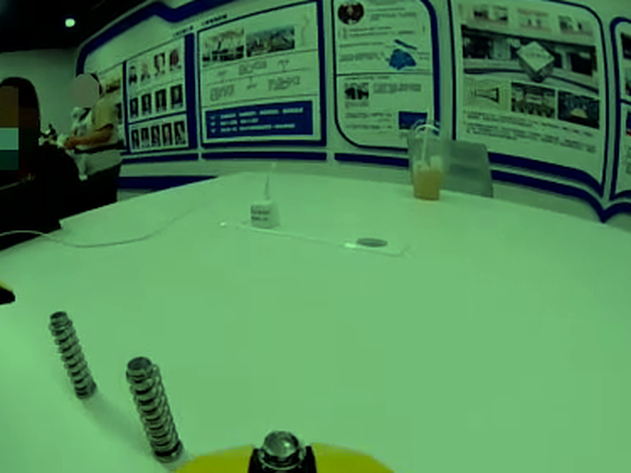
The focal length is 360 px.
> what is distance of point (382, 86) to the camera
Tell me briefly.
That's 2.07m.
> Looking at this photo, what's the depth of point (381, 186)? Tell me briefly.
The camera is 0.98m from point (381, 186).
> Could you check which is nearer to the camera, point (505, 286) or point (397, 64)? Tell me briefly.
Point (505, 286) is closer.
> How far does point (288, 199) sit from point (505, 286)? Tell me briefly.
About 0.51m apart.
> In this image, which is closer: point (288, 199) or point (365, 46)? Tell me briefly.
point (288, 199)
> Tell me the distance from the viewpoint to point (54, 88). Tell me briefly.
Close to 3.48m.
